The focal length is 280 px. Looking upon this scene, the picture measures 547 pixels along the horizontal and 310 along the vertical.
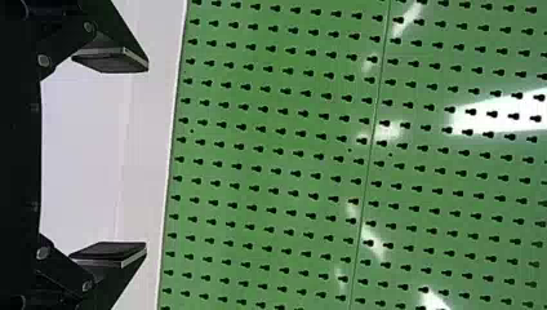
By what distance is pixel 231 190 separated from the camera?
70.5cm

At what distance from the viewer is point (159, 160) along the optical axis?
26.09 inches

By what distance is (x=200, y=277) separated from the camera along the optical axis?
716mm

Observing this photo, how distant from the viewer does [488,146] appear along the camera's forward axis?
66.0 cm

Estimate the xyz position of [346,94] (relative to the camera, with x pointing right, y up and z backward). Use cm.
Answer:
(17.4, 15.3, -67.8)

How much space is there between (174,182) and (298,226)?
1.094 feet

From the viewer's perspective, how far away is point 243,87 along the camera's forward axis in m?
0.70

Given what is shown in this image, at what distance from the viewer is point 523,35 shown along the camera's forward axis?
0.65 metres

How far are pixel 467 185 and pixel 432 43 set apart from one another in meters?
0.35

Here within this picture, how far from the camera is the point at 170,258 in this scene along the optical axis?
72.0 cm

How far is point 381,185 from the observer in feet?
2.24

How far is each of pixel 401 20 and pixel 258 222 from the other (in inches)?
23.87

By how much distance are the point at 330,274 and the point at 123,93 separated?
61.2 centimetres

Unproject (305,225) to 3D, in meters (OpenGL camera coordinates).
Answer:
(0.075, -0.169, -0.696)

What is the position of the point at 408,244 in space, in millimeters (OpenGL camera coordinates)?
(328, -214, -681)

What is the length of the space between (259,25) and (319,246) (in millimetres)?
568

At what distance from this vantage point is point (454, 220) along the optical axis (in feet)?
2.20

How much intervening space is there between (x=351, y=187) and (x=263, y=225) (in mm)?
237
